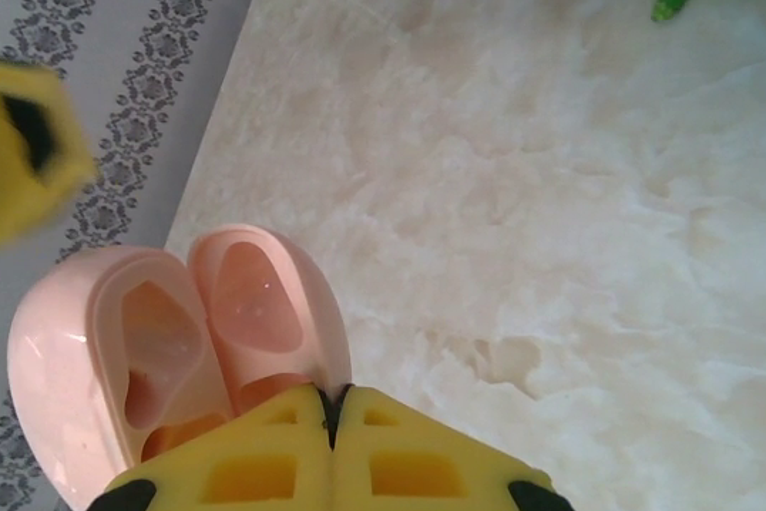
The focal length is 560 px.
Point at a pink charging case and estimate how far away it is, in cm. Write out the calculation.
Position in the image: (140, 350)
Edges: (17, 412), (320, 271)
Apparent size = sqrt((320 - 17)**2 + (412 - 271)**2) = 334 px
Physical size ~ 5.1 cm
Distance = focal length * physical size / apparent size = 560 * 5.1 / 334 = 8.6 cm
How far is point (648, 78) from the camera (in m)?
0.271
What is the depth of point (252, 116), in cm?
62.0
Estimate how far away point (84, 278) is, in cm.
8.0
